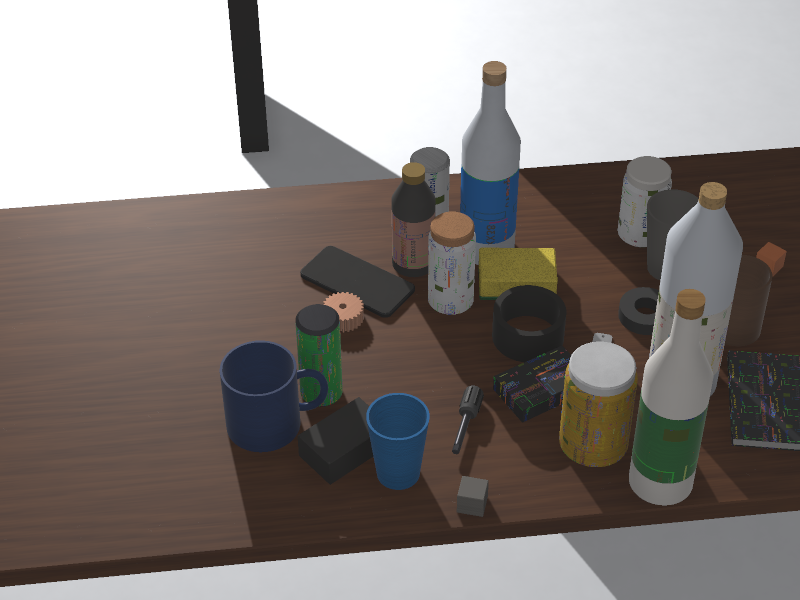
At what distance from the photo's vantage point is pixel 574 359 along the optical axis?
187.5 cm

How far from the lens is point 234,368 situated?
1.964m

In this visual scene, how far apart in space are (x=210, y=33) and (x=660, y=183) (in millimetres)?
1811

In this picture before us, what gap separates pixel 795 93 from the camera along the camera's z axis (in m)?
3.537

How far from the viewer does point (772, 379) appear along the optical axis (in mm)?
2024

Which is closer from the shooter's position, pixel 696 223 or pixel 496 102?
pixel 696 223

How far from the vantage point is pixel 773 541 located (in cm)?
266.5

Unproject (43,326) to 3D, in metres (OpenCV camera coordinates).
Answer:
(-0.466, 0.035, 2.116)

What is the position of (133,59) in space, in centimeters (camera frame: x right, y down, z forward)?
(-59.9, -54.0, 363.9)

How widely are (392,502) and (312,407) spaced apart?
162 millimetres

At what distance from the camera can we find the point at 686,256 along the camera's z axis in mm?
1855

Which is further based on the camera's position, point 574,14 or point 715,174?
point 574,14

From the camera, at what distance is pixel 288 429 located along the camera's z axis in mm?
1953

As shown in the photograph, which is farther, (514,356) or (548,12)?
(548,12)

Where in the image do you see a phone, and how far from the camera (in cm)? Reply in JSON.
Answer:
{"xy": [358, 280], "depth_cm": 216.4}

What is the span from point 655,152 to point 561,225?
3.931 ft

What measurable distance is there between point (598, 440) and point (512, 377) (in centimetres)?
16.1

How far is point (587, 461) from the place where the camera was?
1.928 m
